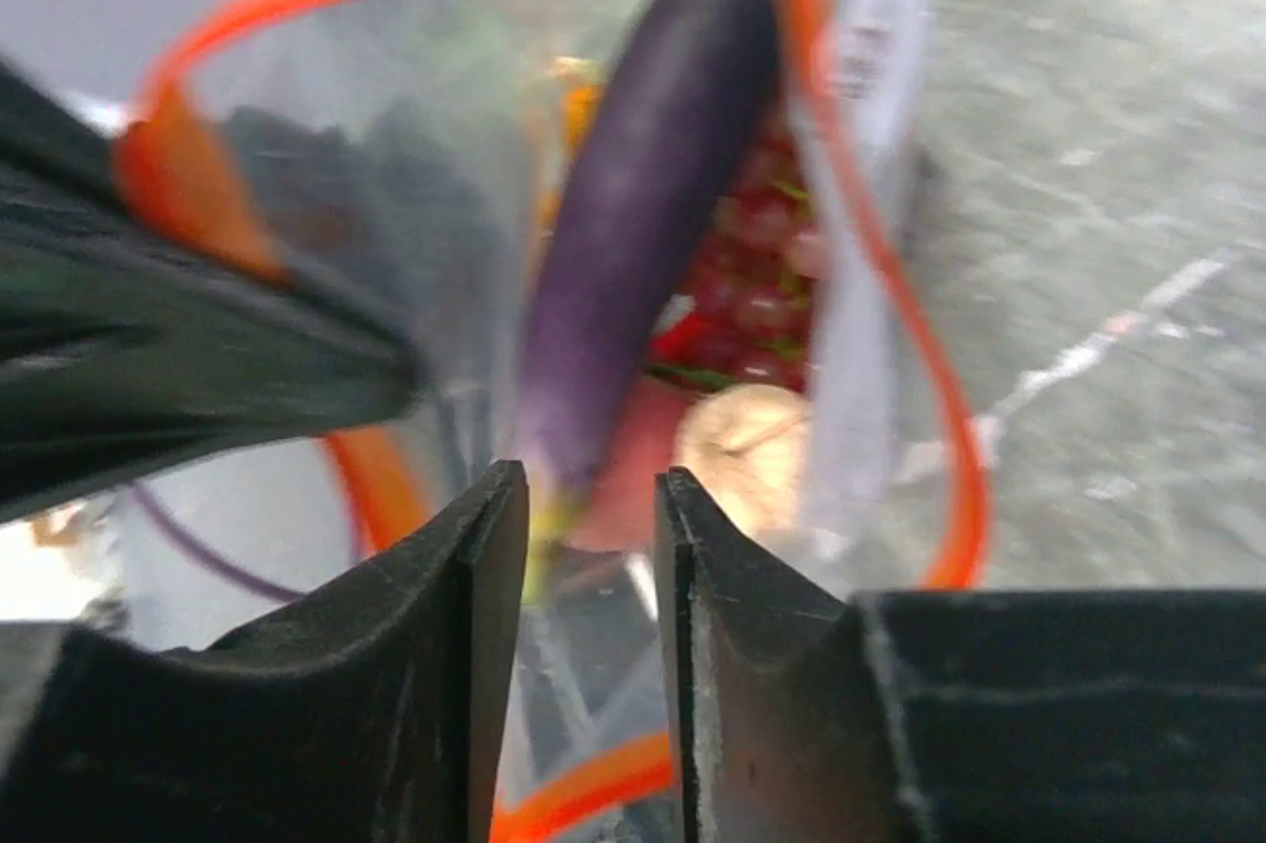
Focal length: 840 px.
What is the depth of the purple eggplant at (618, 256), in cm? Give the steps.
Real span: about 3.6 cm
Opposite edges: (555, 226), (678, 284)
Apparent span = sqrt((678 - 555)^2 + (284 - 226)^2) = 136 px
Depth = focal length * real span / apparent span = 840 * 3.6 / 136 = 22.2 cm
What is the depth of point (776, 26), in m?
0.217
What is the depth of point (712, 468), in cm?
23.2
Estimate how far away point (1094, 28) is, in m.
0.253
